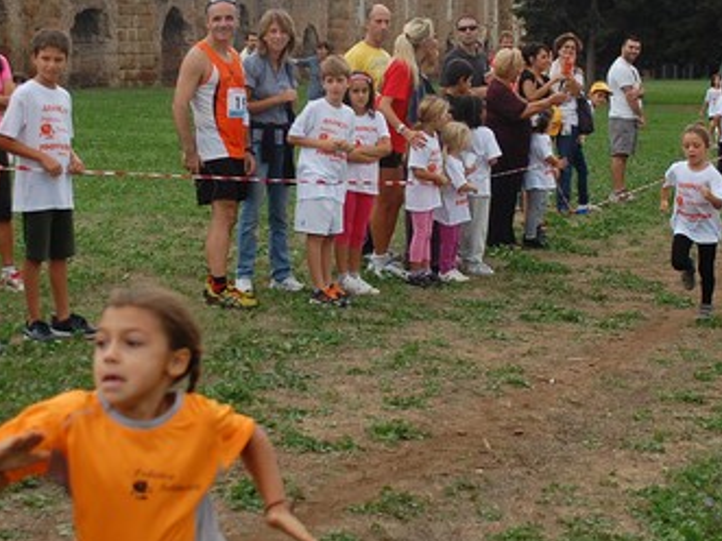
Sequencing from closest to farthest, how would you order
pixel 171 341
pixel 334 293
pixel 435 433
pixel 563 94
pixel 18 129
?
pixel 171 341 → pixel 435 433 → pixel 18 129 → pixel 334 293 → pixel 563 94

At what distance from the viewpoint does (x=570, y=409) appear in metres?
7.15

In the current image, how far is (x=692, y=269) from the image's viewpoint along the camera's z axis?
9777mm

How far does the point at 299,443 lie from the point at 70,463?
284cm

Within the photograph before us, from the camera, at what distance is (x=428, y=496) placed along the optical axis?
221 inches

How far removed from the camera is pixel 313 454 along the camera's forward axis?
6046 millimetres

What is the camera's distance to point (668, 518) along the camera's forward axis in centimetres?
544

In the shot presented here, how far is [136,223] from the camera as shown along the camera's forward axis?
40.8ft

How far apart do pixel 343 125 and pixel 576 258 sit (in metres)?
3.31

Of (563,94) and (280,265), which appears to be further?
(563,94)

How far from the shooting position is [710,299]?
9.66 metres

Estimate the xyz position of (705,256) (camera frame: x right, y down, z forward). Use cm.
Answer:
(238, -10, 961)

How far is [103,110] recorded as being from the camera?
85.6ft

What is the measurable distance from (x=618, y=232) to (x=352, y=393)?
274 inches

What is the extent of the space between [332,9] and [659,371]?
37485mm

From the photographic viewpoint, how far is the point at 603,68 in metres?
45.5

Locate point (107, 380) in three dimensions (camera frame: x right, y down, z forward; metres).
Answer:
(-0.61, 0.27, 3.32)

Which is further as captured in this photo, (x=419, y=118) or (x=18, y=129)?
(x=419, y=118)

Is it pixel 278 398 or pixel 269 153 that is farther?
pixel 269 153

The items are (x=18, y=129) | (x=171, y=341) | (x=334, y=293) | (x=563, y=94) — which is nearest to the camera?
(x=171, y=341)

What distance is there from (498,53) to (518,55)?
186 millimetres

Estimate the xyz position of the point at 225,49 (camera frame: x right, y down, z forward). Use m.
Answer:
(-0.89, -1.46, 8.97)

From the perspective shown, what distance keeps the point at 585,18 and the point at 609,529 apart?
39.0m
